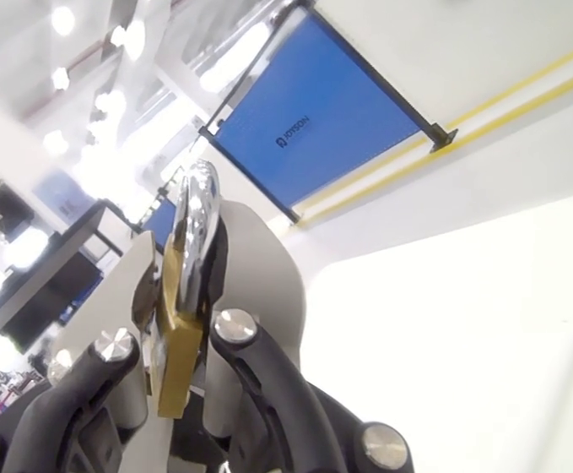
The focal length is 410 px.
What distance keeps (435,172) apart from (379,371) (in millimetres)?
1921

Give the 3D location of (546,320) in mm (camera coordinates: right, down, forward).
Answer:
(199, 66, 357)

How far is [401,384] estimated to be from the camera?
0.421 metres

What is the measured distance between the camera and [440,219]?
1.903 meters

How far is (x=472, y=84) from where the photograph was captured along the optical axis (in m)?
2.183

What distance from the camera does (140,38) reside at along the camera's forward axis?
5.083m

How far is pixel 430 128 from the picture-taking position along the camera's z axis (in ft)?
7.993

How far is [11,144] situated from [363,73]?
254.3 centimetres

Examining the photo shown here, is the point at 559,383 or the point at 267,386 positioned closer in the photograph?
the point at 267,386

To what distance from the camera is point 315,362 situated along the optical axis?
0.559m

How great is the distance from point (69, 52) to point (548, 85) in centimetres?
488.6

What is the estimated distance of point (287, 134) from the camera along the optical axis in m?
2.844

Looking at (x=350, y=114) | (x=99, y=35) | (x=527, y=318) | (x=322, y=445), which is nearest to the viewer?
(x=322, y=445)

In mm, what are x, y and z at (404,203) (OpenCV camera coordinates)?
(593, -168, 2274)

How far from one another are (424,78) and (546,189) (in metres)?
0.985

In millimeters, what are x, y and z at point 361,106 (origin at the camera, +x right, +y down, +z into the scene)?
(424, -754, 2514)

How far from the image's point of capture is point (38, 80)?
4.449 meters

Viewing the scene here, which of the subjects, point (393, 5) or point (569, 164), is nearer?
point (569, 164)

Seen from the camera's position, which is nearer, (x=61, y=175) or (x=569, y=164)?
(x=569, y=164)

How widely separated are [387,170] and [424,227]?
0.862 meters

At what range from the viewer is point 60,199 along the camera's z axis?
2.916 m

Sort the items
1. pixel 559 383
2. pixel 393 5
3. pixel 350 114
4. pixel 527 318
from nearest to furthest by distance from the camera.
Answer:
pixel 559 383, pixel 527 318, pixel 393 5, pixel 350 114

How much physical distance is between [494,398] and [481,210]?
59.68 inches
